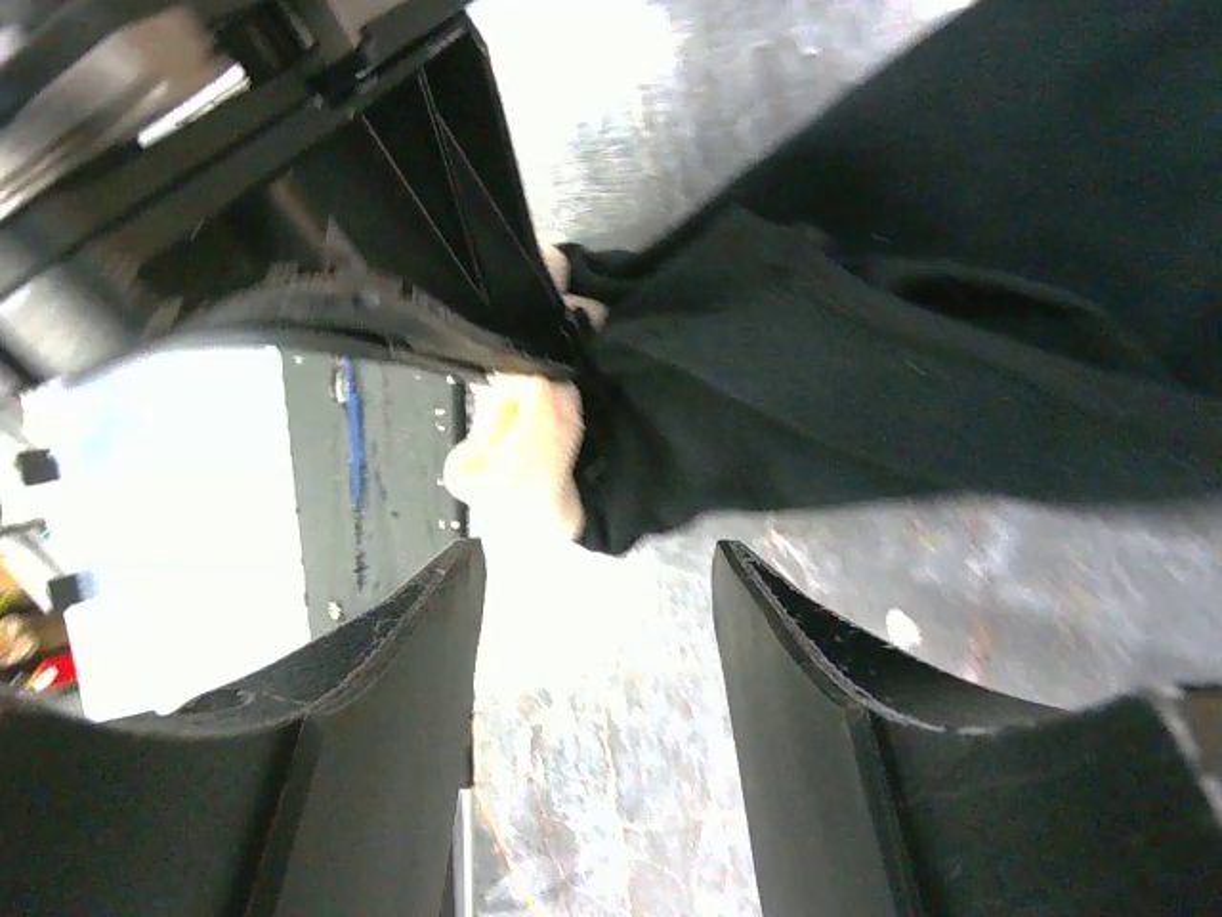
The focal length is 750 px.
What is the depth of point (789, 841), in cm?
9.0
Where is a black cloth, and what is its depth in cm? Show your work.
Location: (957, 295)
Edges: (885, 72), (921, 493)
Size in pixels = √((921 − 885)² + (493 − 72)²) = 423 px
Actual size ≈ 8.3 cm
Depth = focal length × actual size / size in pixels = 750 × 8.3 / 423 = 14.7 cm
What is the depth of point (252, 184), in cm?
9.7
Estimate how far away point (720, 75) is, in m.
0.168
